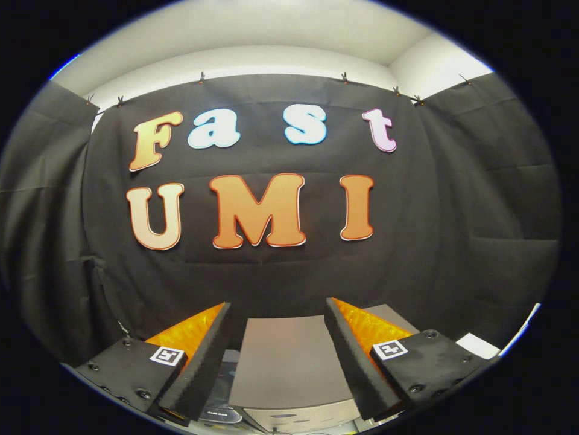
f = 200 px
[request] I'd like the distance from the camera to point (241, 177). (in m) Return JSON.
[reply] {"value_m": 0.700}
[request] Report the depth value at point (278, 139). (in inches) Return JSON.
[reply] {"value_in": 28.4}
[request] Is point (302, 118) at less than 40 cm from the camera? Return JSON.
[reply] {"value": false}
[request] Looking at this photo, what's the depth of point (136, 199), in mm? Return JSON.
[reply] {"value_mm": 667}
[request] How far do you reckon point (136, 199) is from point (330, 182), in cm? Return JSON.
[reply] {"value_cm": 81.6}
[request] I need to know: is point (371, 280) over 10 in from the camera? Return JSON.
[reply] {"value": true}
